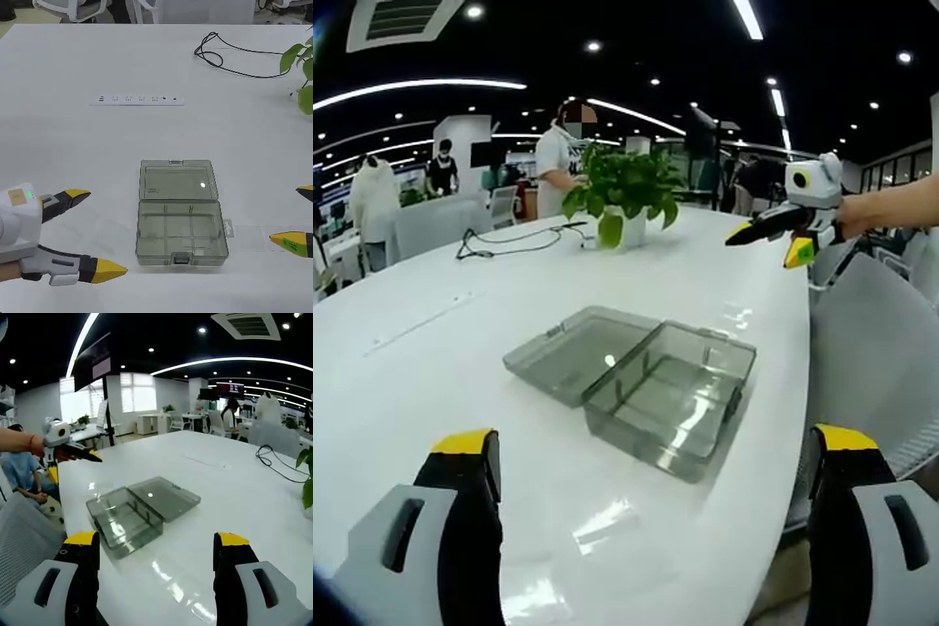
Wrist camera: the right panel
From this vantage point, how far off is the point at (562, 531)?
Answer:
The camera is 14.8 cm from the point at (562, 531).
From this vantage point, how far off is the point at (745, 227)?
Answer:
The camera is 34.9 cm from the point at (745, 227).
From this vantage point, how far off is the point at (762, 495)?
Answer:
The camera is 16.6 cm from the point at (762, 495).
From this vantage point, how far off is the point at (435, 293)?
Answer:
The camera is 50.0 cm from the point at (435, 293).
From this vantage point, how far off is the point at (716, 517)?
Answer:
The camera is 15.7 cm from the point at (716, 517).
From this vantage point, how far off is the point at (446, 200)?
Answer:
The camera is 92.7 cm from the point at (446, 200).
